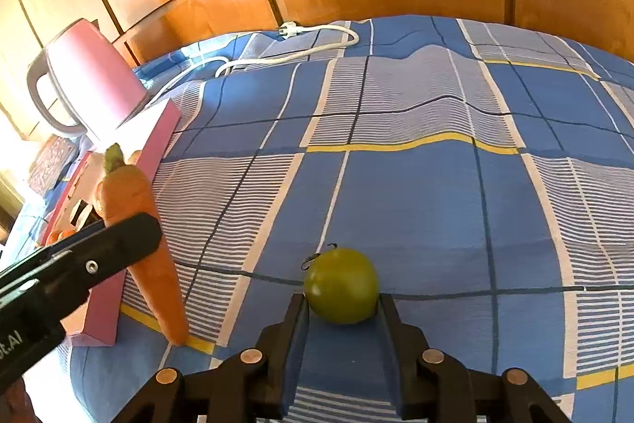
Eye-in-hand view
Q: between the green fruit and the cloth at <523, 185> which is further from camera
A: the cloth
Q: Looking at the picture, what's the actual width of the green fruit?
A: approximately 3cm
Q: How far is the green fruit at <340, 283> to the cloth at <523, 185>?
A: approximately 13cm
